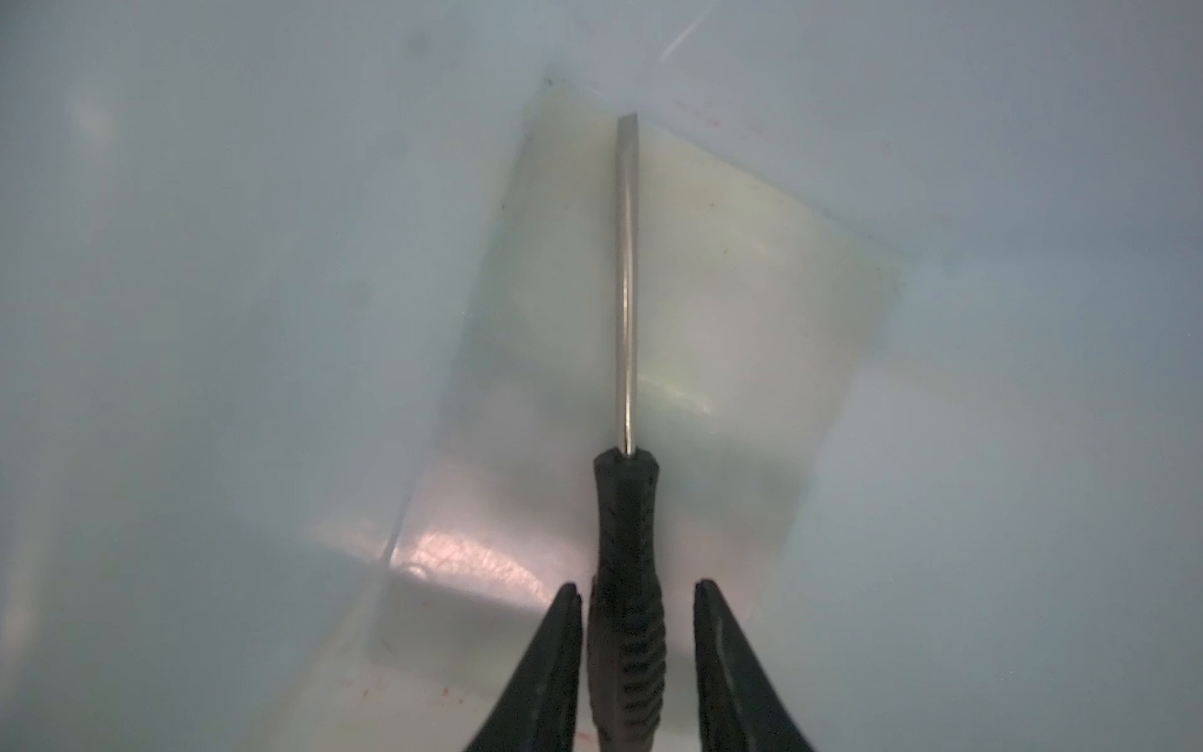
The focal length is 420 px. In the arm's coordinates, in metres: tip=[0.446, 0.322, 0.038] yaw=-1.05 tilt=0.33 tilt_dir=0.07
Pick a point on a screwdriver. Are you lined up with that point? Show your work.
Screwdriver: at (611, 643)
Going straight down, the gripper lands at: (614, 576)
Gap right in the picture ~ -0.002 m
Gap up in the picture ~ -0.012 m
Picture right, in the arm's axes = (cos(yaw), sin(yaw)) = (cos(-1.05), sin(-1.05)) = (0.498, -0.867)
Picture up, in the arm's axes = (-sin(yaw), cos(yaw)) = (0.867, 0.498)
Move = gap right * picture right + gap up * picture up = -0.002 * (0.498, -0.867) + (-0.012) * (0.867, 0.498) = (-0.011, -0.004) m
Goal = tip + move = (0.446, 0.322) + (-0.011, -0.004) = (0.435, 0.318) m
Distance to move = sqrt((-0.011)**2 + (-0.004)**2) = 0.012 m
Lined up (within 0.02 m)? 0.012 < 0.02, so yes
